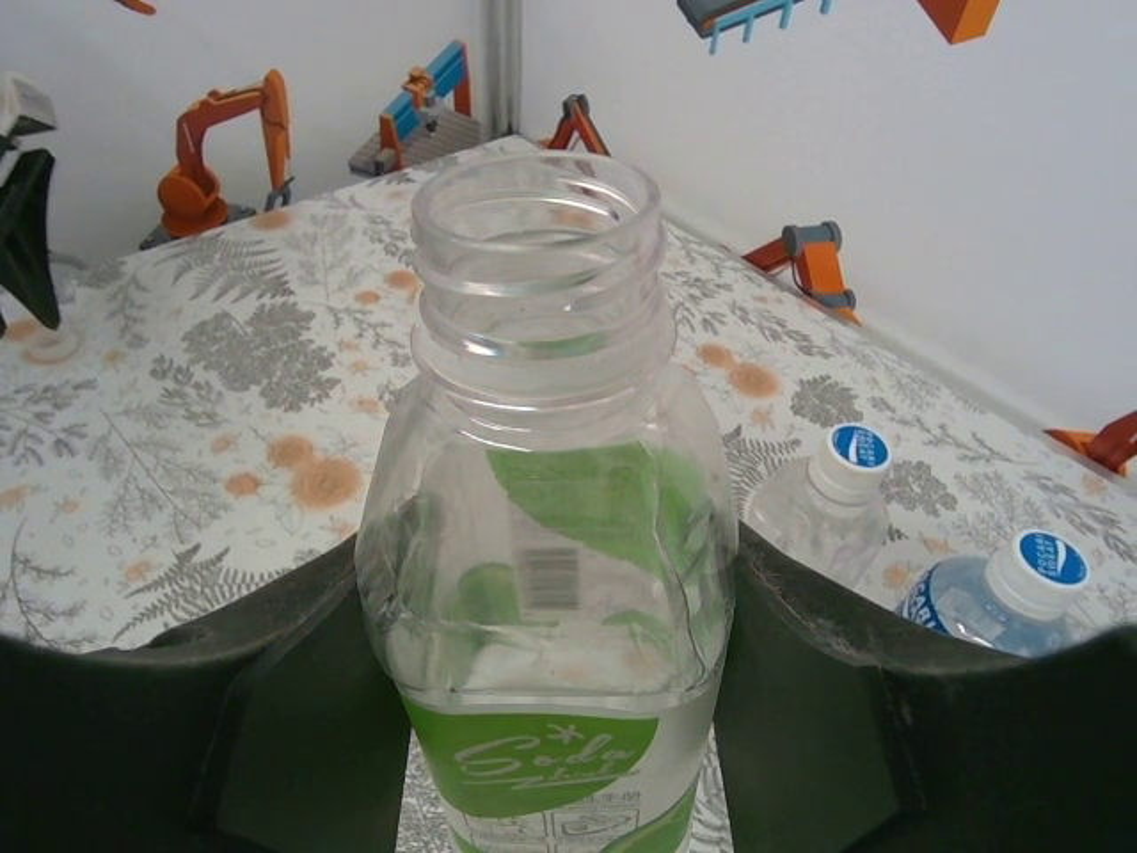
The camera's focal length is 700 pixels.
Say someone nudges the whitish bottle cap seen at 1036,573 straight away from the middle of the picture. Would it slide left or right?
right

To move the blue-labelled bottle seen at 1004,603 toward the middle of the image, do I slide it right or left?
left

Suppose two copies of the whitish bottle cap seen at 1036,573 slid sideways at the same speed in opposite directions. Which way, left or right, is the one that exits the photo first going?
right

